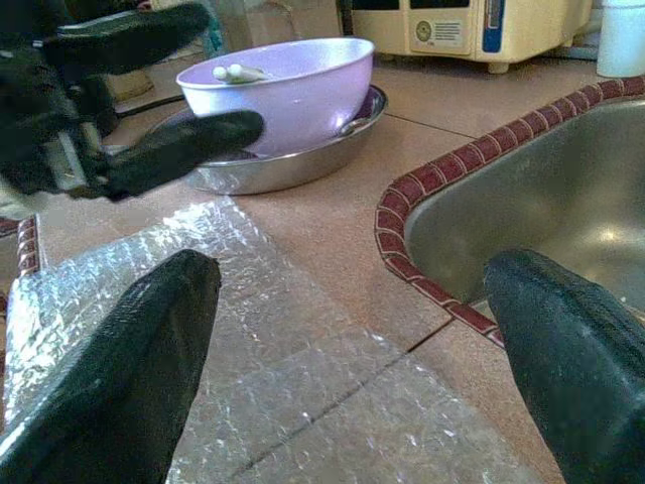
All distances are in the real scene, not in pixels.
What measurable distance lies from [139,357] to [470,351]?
12.0cm

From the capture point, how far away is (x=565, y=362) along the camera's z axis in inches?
2.71

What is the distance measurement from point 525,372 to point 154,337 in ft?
0.232

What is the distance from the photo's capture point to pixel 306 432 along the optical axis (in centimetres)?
12.9

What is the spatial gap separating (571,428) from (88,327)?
0.192 metres

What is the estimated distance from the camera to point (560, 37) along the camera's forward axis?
38.2 centimetres

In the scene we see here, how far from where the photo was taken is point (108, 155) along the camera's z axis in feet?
0.591

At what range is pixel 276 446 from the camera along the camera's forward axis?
0.126 meters

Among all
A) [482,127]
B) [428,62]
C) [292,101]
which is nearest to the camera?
[292,101]

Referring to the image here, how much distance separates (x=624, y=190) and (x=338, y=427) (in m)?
0.365

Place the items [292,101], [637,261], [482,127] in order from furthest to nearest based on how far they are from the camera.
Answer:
[637,261] > [482,127] > [292,101]

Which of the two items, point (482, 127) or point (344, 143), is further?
point (482, 127)

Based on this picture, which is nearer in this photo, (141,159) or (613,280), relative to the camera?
(141,159)

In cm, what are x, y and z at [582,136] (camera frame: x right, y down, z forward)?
(21.8, -8.5, 34.1)

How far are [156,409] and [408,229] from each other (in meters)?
0.190

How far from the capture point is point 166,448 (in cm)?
6.9

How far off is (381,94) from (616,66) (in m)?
0.218

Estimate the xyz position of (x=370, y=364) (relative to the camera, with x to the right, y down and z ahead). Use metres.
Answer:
(0.017, 0.046, 0.147)

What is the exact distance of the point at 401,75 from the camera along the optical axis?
45.1 cm

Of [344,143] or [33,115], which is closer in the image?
[33,115]

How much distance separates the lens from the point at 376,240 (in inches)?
8.26

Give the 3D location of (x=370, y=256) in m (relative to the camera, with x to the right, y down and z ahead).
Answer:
(0.023, 0.010, 0.200)

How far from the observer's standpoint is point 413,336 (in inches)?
6.13
